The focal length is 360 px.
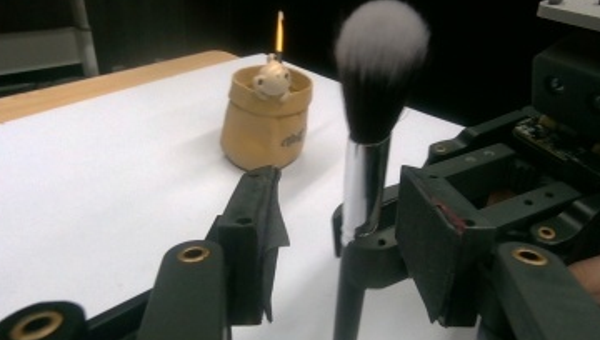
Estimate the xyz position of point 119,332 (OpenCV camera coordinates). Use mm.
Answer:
(-32, 29, 64)

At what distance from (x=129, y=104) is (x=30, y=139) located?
0.360ft

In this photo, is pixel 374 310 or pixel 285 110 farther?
pixel 285 110

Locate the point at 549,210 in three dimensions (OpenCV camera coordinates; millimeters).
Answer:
(92, 15, 130)

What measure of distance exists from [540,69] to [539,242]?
0.07m

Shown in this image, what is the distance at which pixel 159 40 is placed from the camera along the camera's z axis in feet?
5.84

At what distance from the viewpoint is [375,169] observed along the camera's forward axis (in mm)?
101

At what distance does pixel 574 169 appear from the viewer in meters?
0.14

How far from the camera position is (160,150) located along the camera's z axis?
350 mm

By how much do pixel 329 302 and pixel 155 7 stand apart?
5.973 ft

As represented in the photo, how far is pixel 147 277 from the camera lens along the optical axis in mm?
230

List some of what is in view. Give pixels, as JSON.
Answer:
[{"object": "makeup brush", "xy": [372, 145]}]

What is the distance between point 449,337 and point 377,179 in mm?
174

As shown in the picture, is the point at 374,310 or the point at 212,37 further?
the point at 212,37

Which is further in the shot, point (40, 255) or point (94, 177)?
point (94, 177)

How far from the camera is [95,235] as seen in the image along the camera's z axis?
0.25 m

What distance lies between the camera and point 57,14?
144.6 centimetres

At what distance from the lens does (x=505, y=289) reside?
0.206ft
